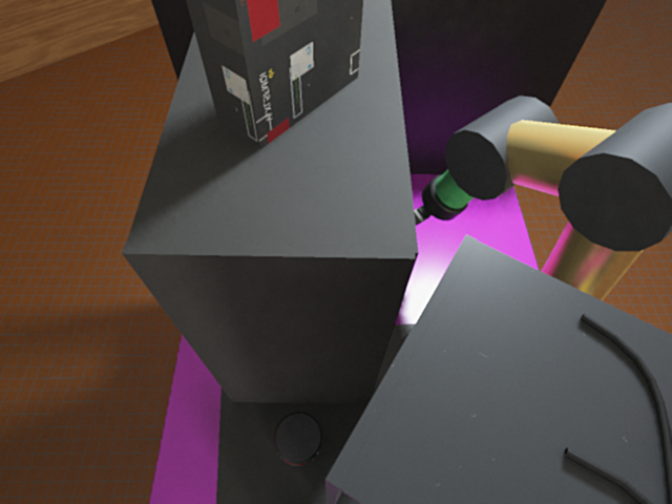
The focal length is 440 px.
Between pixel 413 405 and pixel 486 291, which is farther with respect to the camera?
pixel 486 291

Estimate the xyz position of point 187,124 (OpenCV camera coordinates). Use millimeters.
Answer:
(-159, -137, 466)

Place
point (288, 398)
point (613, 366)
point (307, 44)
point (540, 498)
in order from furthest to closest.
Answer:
point (288, 398)
point (307, 44)
point (613, 366)
point (540, 498)

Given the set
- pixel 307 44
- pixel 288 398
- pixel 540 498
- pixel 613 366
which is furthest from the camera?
pixel 288 398

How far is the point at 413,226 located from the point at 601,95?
259.5 centimetres

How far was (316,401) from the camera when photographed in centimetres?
80.9

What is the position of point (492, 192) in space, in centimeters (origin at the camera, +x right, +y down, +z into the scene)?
(22.1, -8.4, 61.3)

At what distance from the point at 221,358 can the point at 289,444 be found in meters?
0.243

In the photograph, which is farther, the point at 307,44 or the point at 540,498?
the point at 307,44

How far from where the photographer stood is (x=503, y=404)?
263 millimetres

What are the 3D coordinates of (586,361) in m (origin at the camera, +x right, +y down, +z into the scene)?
(0.160, 0.070, 0.279)

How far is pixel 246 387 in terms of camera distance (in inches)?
28.91

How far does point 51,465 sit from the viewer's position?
54.24 inches

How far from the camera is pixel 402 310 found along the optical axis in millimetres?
926

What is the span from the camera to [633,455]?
0.819 feet

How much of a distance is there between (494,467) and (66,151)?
240.7cm

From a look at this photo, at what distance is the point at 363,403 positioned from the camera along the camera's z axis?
32.26 inches

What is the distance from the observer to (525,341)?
285 mm

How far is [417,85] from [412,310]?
47.2cm

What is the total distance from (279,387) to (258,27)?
0.560 meters

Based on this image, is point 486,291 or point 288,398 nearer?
point 486,291

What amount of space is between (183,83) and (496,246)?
30.58 inches

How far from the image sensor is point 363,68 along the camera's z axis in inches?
20.61
